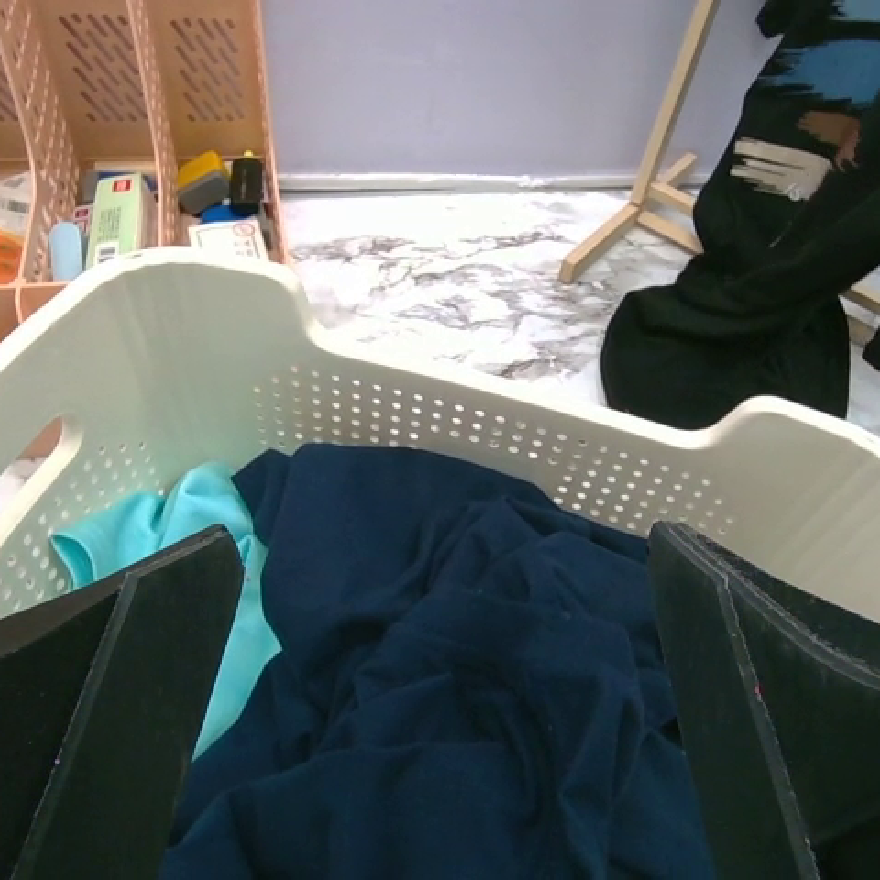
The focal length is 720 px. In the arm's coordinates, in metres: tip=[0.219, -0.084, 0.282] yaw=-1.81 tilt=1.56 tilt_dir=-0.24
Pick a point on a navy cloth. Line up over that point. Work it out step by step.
Navy cloth: at (461, 715)
Where the gripper would land: (408, 735)
Offset right in the image ≈ 0.020 m
Offset up in the image ≈ 0.012 m
Image right, in the arm's axes = (cos(yaw), sin(yaw)) = (cos(-1.81), sin(-1.81)) = (-0.237, -0.972)
Image up, in the arm's axes = (-sin(yaw), cos(yaw)) = (0.972, -0.237)
Move = offset right × image right + offset up × image up = 0.020 × (-0.237, -0.972) + 0.012 × (0.972, -0.237) = (0.007, -0.022) m
Goal = tip + move = (0.219, -0.084) + (0.007, -0.022) = (0.226, -0.106) m
Distance to move = √(0.007² + (-0.022)²) = 0.023 m
Lined up before the move (within 0.02 m)? 0.023 ≥ 0.02, so no
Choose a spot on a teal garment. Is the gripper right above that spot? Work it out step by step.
Teal garment: at (118, 536)
Where the gripper would land: (408, 735)
Offset right in the image ≈ -0.138 m
Offset up in the image ≈ 0.102 m
Image right, in the arm's axes = (cos(yaw), sin(yaw)) = (cos(-1.81), sin(-1.81)) = (-0.237, -0.972)
Image up, in the arm's axes = (-sin(yaw), cos(yaw)) = (0.972, -0.237)
Move = offset right × image right + offset up × image up = -0.138 × (-0.237, -0.972) + 0.102 × (0.972, -0.237) = (0.132, 0.110) m
Goal = tip + move = (0.219, -0.084) + (0.132, 0.110) = (0.351, 0.026) m
Distance to move = √(0.132² + 0.110²) = 0.172 m
Lined up (within 0.02 m)? 0.172 ≥ 0.02, so no
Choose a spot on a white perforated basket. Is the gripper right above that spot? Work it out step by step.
White perforated basket: at (180, 358)
Where the gripper would land: (408, 735)
Offset right in the image ≈ -0.116 m
Offset up in the image ≈ 0.168 m
Image right, in the arm's axes = (cos(yaw), sin(yaw)) = (cos(-1.81), sin(-1.81)) = (-0.237, -0.972)
Image up, in the arm's axes = (-sin(yaw), cos(yaw)) = (0.972, -0.237)
Move = offset right × image right + offset up × image up = -0.116 × (-0.237, -0.972) + 0.168 × (0.972, -0.237) = (0.191, 0.073) m
Goal = tip + move = (0.219, -0.084) + (0.191, 0.073) = (0.410, -0.011) m
Distance to move = √(0.191² + 0.073²) = 0.204 m
Lined up (within 0.02 m)? 0.204 ≥ 0.02, so no
